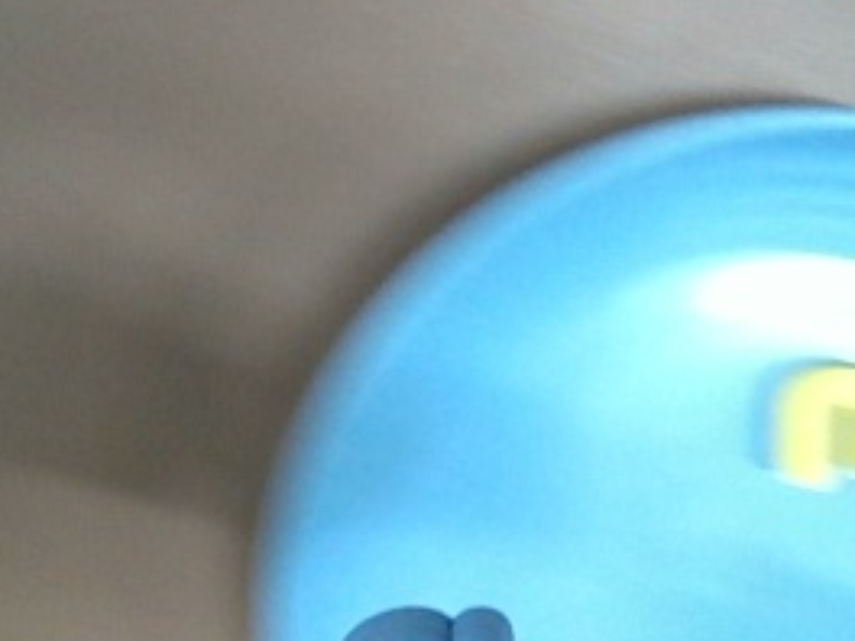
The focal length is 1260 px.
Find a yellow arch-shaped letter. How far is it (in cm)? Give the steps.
Pixel: (837, 409)
Edges: (837, 364), (843, 477)
Size in the image = √((843 − 837)² + (477 − 364)²) = 113 px
True size ≈ 2.3 cm
Depth = focal length × true size ÷ size in the image = 1260 × 2.3 ÷ 113 = 25.6 cm
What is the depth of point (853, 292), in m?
0.246
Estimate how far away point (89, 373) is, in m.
0.248
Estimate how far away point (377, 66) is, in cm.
23.9
